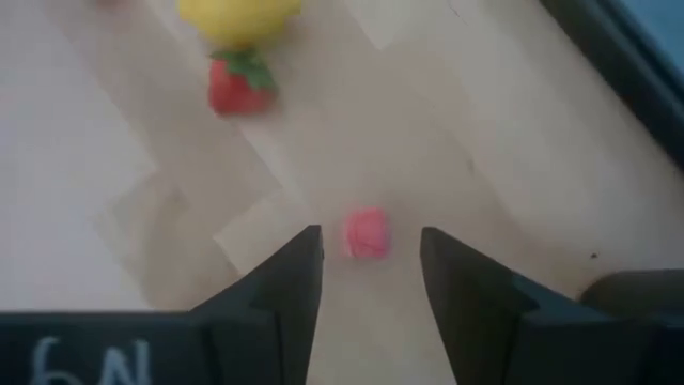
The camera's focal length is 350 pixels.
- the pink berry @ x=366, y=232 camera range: 19.1 cm
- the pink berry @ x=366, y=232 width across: 2.5 cm
